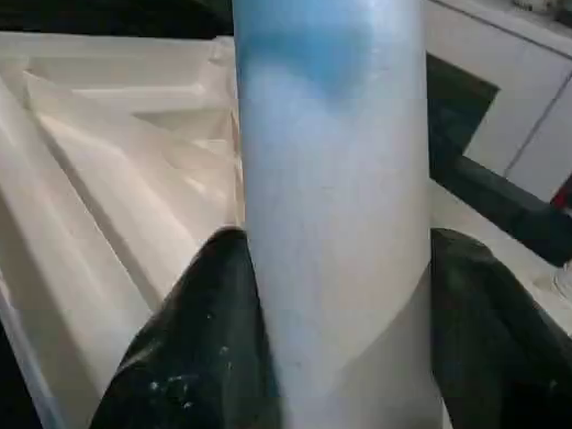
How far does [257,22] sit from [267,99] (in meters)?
0.015

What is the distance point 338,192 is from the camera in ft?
0.268

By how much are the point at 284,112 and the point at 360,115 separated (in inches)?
0.56

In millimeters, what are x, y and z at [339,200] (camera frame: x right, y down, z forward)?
(10, -3, 82)

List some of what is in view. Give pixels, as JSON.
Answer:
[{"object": "ribbing", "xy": [85, 148]}]

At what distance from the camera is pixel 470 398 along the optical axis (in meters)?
0.078

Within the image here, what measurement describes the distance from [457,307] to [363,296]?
0.060 feet

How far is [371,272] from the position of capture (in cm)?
8.4

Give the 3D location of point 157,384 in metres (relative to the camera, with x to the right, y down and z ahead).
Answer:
(-0.018, 0.024, 0.060)

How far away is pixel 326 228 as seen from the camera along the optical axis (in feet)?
0.272

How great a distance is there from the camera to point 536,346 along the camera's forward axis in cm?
6.4

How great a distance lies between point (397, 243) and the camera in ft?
0.282

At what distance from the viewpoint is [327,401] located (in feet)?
0.290

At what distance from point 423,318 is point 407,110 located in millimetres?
44

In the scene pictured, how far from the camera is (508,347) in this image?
68mm
